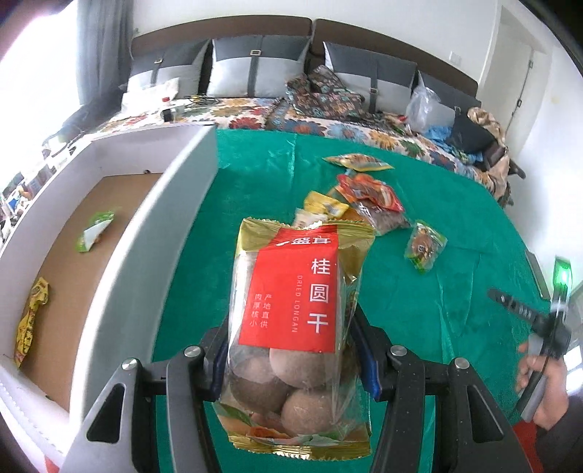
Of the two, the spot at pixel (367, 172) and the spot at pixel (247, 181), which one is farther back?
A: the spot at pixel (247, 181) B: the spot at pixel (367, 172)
B: the spot at pixel (367, 172)
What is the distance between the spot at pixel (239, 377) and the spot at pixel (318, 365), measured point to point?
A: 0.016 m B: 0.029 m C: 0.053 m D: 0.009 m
B: 0.029 m
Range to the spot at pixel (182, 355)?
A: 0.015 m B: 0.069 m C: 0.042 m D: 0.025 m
B: 0.069 m
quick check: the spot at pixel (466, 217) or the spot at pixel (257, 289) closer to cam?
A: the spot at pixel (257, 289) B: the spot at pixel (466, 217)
A: the spot at pixel (257, 289)
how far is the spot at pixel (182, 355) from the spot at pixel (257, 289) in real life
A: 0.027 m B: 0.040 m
B: 0.040 m
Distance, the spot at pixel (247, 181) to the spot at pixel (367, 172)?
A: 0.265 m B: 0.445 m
A: 0.265 m
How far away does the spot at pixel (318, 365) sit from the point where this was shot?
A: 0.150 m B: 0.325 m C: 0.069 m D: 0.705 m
C: 0.069 m
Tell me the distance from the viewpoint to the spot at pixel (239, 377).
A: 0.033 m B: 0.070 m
B: 0.070 m
